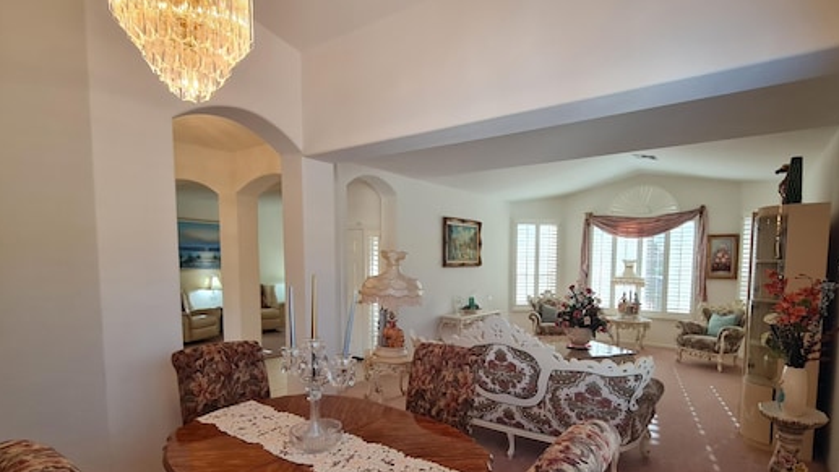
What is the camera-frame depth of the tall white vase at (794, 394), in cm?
277.1
